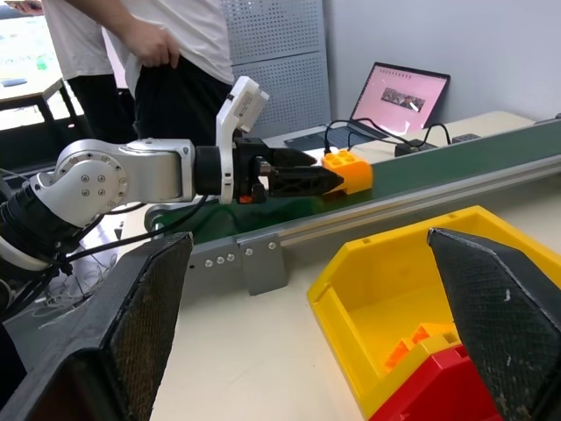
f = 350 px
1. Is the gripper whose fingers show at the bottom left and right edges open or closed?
Open
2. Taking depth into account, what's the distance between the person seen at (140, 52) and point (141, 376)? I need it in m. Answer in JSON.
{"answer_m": 0.908}
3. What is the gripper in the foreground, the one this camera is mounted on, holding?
Nothing
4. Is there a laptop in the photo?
Yes, there is an open laptop in the background.
